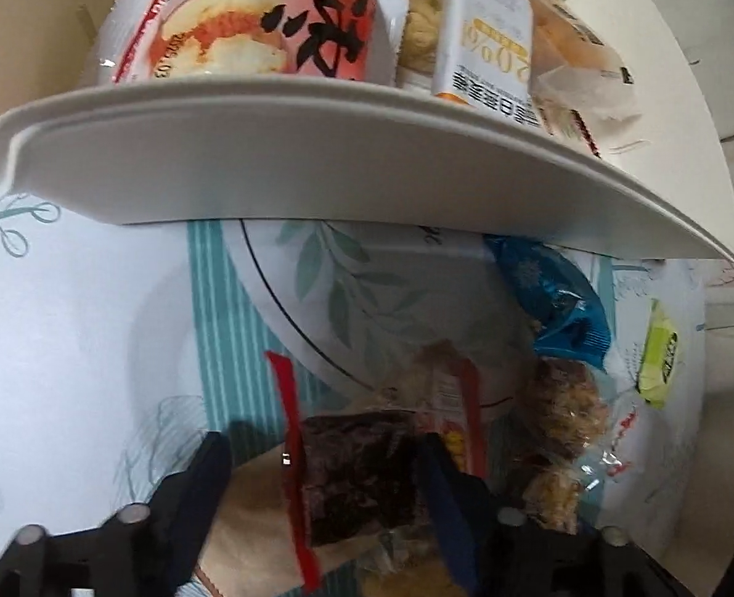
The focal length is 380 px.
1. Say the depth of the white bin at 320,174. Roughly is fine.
8 cm
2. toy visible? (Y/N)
N
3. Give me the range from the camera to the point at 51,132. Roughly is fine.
4 cm
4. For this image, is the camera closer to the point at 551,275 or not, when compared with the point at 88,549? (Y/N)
N
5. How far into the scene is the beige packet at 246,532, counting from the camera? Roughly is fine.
10 cm
